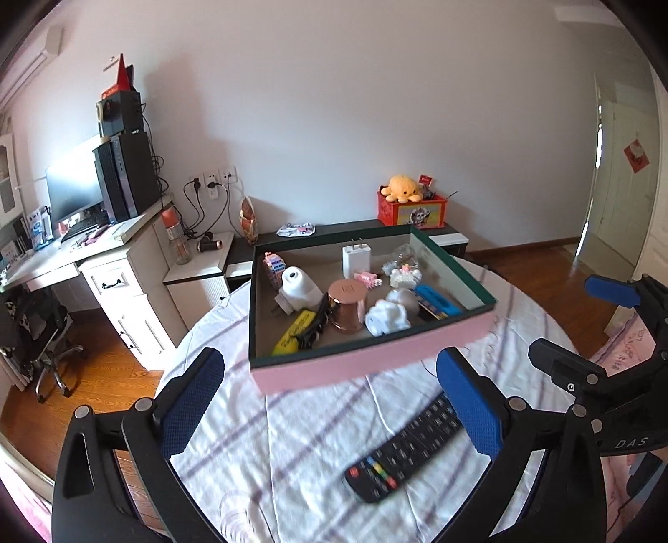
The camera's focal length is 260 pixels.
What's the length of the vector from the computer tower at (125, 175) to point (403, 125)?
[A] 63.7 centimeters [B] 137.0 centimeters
[B] 137.0 centimeters
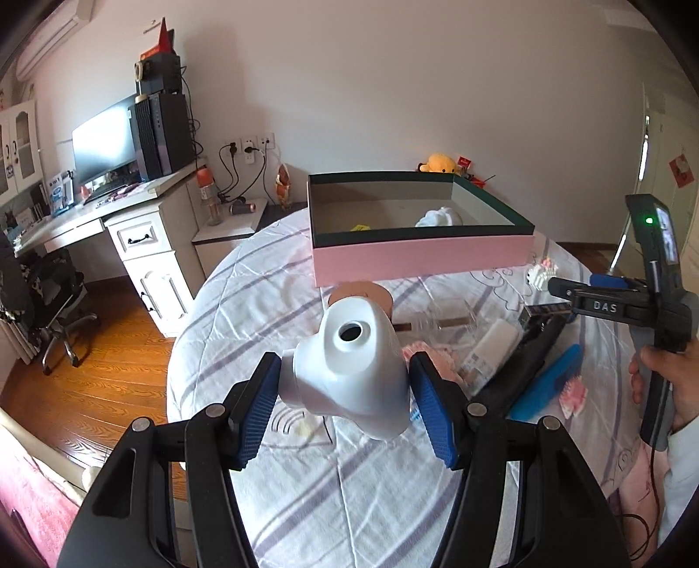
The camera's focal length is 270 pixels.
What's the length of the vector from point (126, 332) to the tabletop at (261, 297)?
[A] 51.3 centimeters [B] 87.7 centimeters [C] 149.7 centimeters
[C] 149.7 centimeters
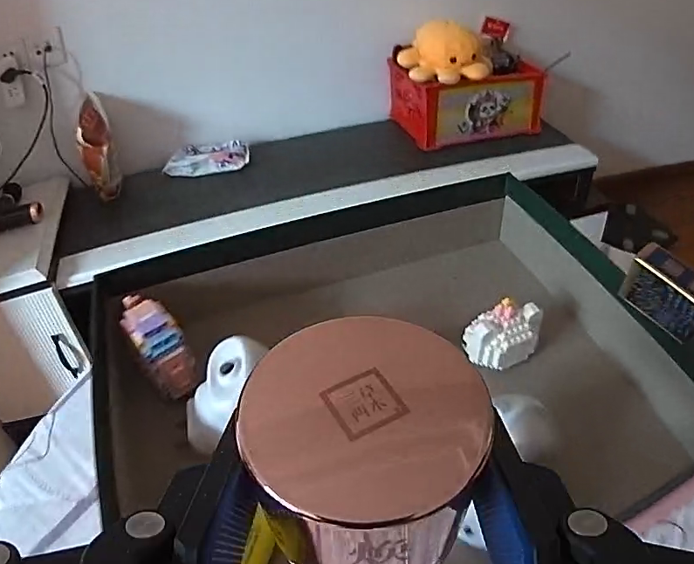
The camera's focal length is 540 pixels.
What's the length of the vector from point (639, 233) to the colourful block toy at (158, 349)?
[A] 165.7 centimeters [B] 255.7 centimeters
[A] 165.7 centimeters
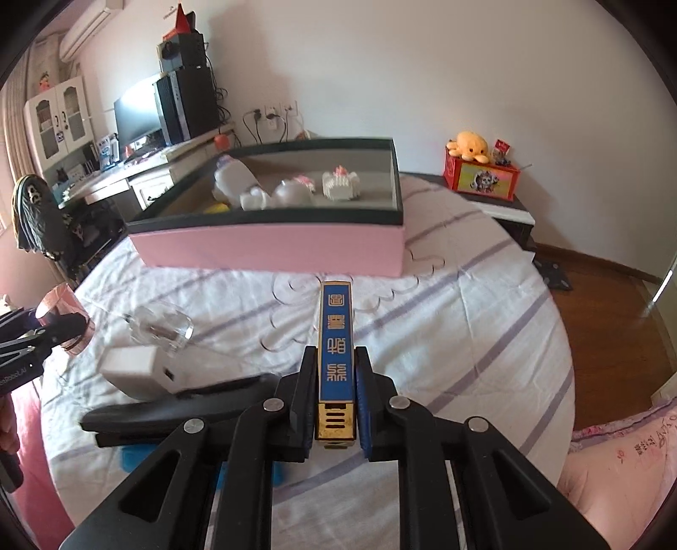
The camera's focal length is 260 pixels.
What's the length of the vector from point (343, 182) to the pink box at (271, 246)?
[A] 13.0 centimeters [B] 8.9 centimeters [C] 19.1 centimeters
[A] 13.0 centimeters
